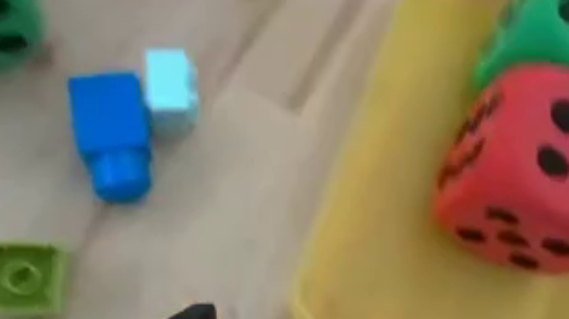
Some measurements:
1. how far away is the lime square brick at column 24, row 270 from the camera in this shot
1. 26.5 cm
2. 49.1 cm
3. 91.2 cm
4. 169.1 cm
1.
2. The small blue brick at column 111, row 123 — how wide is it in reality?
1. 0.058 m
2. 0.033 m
2.
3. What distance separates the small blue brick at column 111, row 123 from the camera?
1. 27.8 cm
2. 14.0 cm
1.
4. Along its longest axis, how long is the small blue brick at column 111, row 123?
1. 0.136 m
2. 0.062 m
2.
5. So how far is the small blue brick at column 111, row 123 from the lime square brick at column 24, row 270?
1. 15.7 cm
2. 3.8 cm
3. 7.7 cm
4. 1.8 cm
3.
